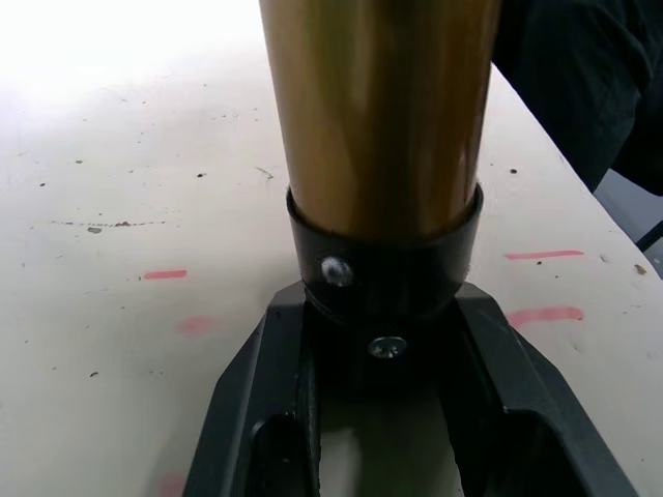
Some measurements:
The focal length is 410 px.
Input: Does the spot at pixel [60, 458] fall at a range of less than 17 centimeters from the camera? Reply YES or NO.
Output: YES
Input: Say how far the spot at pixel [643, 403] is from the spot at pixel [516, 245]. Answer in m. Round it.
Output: 0.05 meters
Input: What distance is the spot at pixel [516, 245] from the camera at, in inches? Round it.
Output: The depth is 5 inches.
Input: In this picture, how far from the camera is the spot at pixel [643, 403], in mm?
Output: It's about 86 millimeters away.
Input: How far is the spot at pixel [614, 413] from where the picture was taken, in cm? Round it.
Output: About 8 centimeters.
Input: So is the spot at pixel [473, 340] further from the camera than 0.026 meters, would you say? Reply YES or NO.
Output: YES
